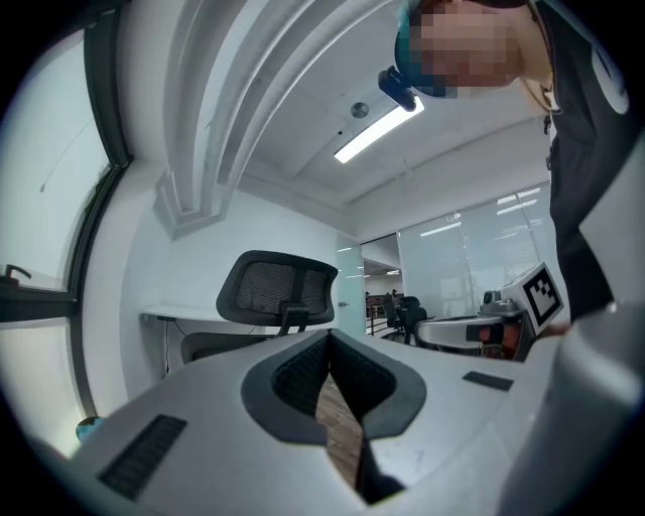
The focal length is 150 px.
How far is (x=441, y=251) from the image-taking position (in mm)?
2286

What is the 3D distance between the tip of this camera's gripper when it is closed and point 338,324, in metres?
2.838

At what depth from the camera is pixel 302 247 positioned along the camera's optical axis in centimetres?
255.7

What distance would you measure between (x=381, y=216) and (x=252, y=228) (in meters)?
2.609

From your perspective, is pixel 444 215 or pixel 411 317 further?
pixel 444 215

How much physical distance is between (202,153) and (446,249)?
339.3 cm

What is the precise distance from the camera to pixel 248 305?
33.6 centimetres

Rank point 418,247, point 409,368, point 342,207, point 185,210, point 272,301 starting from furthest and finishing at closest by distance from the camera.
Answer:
1. point 342,207
2. point 418,247
3. point 185,210
4. point 272,301
5. point 409,368

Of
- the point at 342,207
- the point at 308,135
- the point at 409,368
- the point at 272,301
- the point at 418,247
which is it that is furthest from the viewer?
the point at 342,207

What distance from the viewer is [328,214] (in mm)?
3241

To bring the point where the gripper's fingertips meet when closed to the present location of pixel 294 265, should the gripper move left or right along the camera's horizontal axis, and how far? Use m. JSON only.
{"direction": "left", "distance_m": 0.083}

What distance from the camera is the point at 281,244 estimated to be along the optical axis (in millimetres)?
2292

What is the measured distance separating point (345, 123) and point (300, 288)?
2.437m

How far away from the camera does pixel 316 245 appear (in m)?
2.789

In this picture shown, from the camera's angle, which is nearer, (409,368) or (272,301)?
(409,368)

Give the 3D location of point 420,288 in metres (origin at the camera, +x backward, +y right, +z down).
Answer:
(-2.473, 1.727, 0.575)

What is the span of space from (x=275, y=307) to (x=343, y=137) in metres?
2.690

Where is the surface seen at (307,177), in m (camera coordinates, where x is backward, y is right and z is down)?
(-2.909, -0.357, -1.627)

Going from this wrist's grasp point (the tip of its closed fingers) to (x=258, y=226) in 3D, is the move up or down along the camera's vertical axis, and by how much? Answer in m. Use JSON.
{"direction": "up", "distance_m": 0.503}

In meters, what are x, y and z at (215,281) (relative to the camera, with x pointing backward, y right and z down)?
(-1.554, -1.293, 0.290)

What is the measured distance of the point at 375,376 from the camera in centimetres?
6.2

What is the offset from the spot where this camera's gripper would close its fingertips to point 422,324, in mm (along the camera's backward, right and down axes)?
(-33, 99, 20)

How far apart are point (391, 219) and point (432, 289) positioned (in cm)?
162.2

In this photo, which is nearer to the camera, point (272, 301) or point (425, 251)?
point (272, 301)

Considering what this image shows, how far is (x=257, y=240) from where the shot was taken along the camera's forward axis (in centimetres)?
203.4

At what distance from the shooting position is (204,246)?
1.547 m

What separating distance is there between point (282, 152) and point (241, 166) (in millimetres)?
1567
